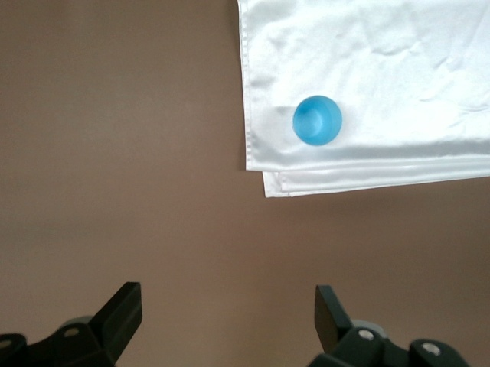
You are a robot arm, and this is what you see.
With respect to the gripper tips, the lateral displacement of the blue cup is 122 mm to the right.
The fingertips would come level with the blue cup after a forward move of 330 mm.
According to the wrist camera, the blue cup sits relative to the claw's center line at 143 mm up.
